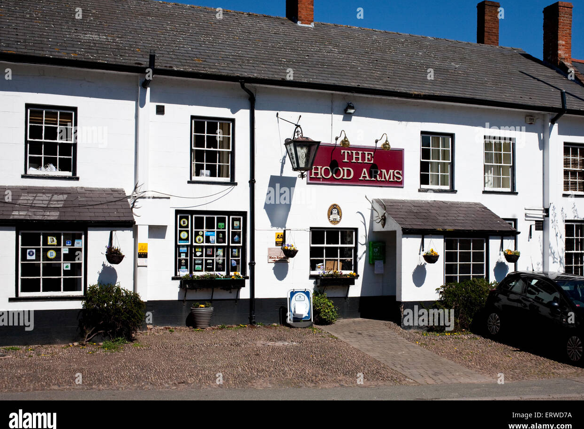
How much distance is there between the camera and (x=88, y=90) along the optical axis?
527 inches

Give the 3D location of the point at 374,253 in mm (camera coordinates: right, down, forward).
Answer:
(2229, 1051, 15297)

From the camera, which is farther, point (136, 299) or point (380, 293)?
point (380, 293)

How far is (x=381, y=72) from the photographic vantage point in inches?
646

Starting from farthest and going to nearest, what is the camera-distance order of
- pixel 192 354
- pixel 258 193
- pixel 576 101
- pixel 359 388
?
1. pixel 576 101
2. pixel 258 193
3. pixel 192 354
4. pixel 359 388

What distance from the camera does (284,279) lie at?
14.7m

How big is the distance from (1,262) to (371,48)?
1240 centimetres

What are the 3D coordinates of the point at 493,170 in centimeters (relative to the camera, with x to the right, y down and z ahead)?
(607, -132, 1698)

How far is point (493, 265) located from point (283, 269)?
5.85 meters

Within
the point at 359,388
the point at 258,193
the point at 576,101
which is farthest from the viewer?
the point at 576,101

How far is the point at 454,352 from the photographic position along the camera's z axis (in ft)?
40.0

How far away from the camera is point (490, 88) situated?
17.2 meters

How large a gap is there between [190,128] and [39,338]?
236 inches

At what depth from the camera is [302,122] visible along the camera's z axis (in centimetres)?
1509

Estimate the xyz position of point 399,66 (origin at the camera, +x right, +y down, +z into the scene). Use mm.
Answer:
(3282, -4516, 17181)

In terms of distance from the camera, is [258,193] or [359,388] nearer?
[359,388]

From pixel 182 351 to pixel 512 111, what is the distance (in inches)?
471

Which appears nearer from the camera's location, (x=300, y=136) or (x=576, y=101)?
(x=300, y=136)

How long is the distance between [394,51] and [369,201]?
5.73 meters

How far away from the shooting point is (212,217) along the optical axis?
1432 centimetres

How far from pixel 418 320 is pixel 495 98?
7.04 m

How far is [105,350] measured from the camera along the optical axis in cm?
1135

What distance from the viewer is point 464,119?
54.3ft
